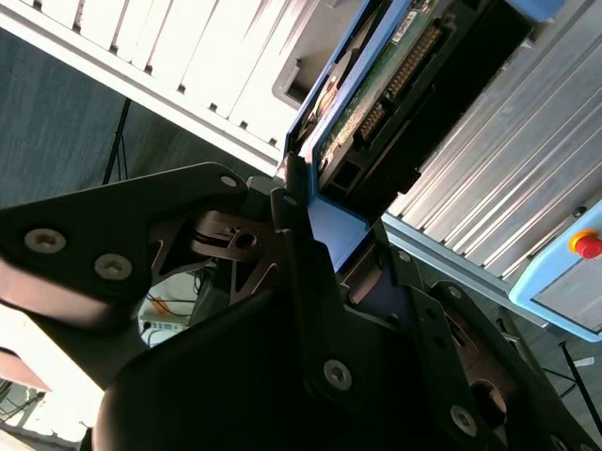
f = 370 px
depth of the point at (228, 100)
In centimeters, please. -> Approx. 42.6 cm
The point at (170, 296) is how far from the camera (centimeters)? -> Approx. 149.0 cm
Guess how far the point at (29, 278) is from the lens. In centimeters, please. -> Approx. 6.3 cm
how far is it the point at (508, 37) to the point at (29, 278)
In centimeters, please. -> Approx. 12.2 cm
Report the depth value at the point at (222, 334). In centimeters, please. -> Approx. 6.9 cm
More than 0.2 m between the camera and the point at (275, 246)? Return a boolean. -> False
